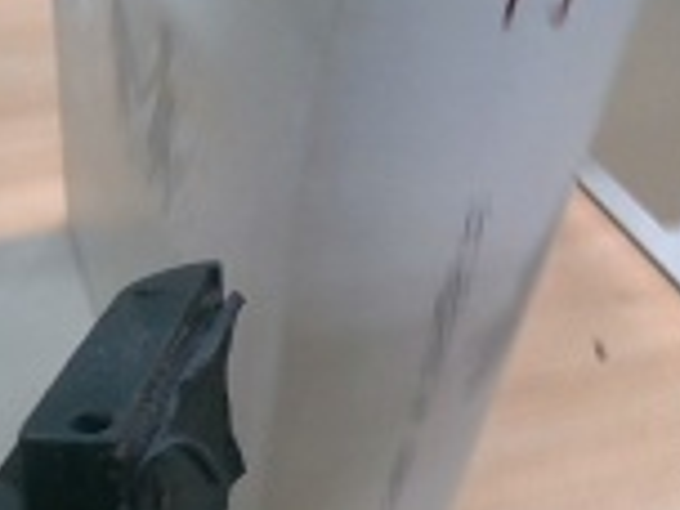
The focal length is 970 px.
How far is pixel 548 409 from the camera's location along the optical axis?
247mm

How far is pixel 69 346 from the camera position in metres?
0.23

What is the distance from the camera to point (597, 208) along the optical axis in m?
0.32

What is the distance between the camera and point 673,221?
10.84 inches

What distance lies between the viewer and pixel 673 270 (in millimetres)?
294

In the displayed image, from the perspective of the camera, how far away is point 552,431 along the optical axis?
0.789ft

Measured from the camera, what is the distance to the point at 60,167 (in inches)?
11.45
